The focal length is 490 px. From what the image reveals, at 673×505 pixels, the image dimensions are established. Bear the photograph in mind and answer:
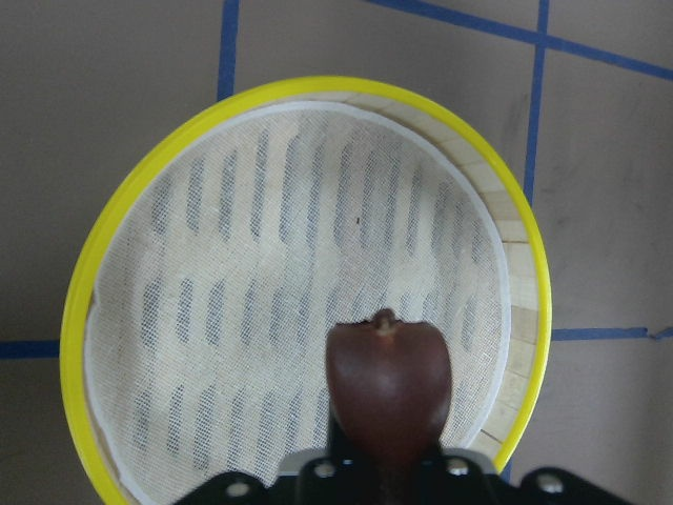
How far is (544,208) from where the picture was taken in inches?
15.65

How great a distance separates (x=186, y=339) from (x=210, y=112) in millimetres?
99

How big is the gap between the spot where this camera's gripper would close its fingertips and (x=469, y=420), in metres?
0.123

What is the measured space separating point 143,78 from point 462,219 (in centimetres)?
20.0

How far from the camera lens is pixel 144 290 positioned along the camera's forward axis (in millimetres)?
204

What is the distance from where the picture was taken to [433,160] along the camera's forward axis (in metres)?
0.248

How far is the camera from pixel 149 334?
0.208m

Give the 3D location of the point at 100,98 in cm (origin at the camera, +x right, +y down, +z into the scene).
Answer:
(-13.7, -8.7, 27.6)

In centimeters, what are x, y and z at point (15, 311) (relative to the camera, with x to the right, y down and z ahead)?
(-18.0, 3.3, 26.7)

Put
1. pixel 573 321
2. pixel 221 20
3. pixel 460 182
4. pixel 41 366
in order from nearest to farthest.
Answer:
1. pixel 460 182
2. pixel 41 366
3. pixel 221 20
4. pixel 573 321

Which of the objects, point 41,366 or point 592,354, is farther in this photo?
point 592,354

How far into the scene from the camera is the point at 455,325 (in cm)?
26.6

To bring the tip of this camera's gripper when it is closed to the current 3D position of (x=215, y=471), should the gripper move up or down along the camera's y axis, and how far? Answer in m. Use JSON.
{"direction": "down", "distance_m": 0.043}

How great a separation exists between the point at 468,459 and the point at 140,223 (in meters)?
0.151

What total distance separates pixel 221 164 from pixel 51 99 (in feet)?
0.424

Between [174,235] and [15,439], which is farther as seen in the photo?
[15,439]

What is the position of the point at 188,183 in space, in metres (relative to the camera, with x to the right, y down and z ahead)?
(-0.065, -0.029, 0.206)

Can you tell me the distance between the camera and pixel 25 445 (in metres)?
0.273

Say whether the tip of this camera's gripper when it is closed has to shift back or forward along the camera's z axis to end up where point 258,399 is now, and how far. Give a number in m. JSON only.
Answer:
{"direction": "forward", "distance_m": 0.071}

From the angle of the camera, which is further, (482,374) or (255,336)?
(482,374)

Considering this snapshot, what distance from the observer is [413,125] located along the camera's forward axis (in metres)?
0.236

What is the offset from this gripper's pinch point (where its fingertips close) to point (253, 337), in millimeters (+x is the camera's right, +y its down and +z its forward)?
(-53, -18, 68)

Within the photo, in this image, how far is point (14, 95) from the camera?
261 mm

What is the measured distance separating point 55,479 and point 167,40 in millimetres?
264

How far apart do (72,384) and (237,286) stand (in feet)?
0.253

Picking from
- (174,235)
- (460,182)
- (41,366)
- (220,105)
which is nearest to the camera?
(220,105)

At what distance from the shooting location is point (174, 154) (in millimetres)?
181
